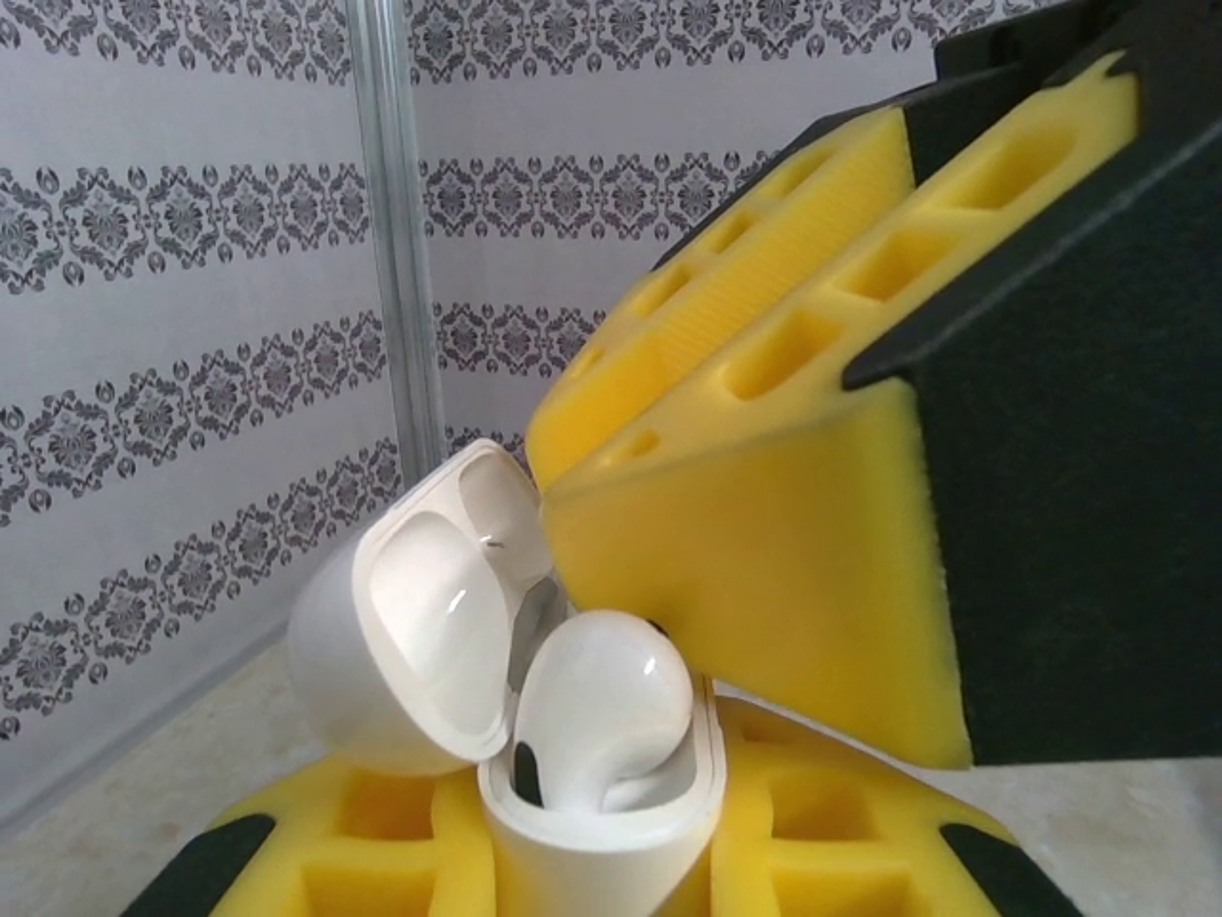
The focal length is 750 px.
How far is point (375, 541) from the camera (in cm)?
6.3
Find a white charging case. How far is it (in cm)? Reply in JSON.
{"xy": [596, 858], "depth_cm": 5.5}
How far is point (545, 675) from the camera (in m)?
0.06
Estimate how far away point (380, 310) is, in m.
0.75
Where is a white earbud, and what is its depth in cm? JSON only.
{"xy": [604, 705], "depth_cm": 6.1}
